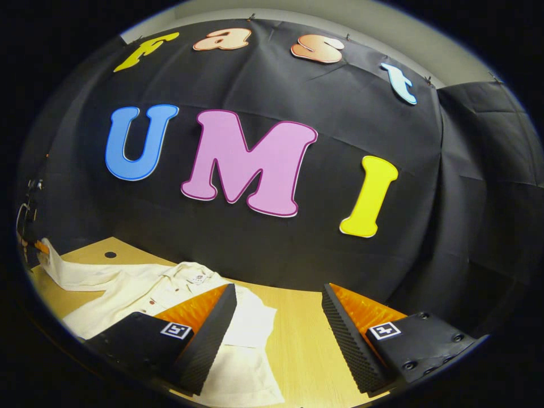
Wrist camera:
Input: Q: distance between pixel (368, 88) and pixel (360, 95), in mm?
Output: Straight line: 72 millimetres.
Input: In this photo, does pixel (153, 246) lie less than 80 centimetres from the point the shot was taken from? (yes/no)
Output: yes
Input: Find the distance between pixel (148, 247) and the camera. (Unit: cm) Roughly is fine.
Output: Close to 58 centimetres.
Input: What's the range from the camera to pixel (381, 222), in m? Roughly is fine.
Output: It's roughly 0.56 metres from the lens.
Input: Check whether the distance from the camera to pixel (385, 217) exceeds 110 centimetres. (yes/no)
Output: no
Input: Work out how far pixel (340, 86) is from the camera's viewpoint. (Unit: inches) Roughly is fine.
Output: It's about 18 inches away.
